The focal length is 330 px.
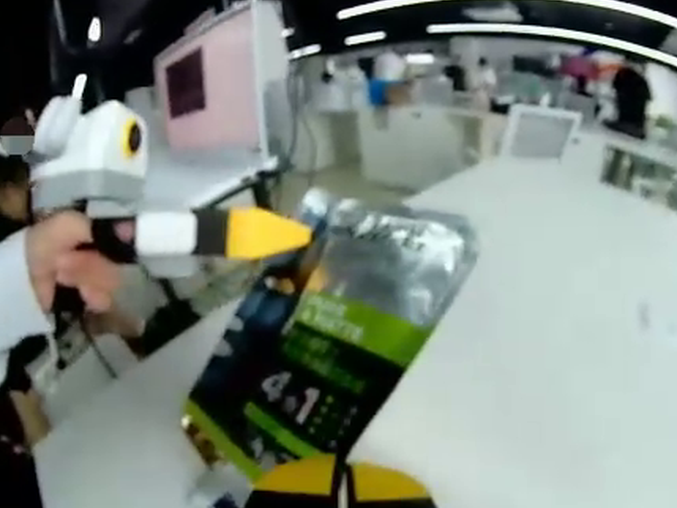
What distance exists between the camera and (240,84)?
41.4 cm

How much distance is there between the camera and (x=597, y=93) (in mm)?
2919

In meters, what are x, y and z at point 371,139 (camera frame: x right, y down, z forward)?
(0.270, -0.967, 2.697)

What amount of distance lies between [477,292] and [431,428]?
18.6cm

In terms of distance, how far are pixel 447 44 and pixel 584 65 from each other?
182.7 centimetres

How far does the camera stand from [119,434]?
23.5cm

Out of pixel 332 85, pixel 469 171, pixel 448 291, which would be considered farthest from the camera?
pixel 332 85

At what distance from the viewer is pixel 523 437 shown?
194 millimetres

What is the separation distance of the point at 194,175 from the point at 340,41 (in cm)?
445.6

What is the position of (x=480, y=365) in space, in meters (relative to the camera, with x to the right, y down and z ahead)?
(0.126, 0.095, 0.265)

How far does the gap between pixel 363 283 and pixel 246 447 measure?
103mm

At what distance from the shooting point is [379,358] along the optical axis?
13.5 cm

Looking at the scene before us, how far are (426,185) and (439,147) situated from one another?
13.63 inches

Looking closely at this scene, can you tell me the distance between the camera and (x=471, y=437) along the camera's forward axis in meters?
0.20

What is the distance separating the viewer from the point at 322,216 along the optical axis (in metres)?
0.19

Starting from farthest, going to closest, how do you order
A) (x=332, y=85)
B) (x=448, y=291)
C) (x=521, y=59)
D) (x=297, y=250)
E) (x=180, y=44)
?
1. (x=521, y=59)
2. (x=332, y=85)
3. (x=180, y=44)
4. (x=297, y=250)
5. (x=448, y=291)

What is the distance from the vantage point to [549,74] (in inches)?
128.13

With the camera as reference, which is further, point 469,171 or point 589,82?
point 589,82

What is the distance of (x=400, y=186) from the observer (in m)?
2.76

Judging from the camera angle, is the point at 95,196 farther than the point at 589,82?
No

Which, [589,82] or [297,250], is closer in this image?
[297,250]

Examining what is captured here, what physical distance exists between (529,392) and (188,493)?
0.29 metres

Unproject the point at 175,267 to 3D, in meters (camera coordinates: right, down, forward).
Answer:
(-0.093, 0.005, 0.177)
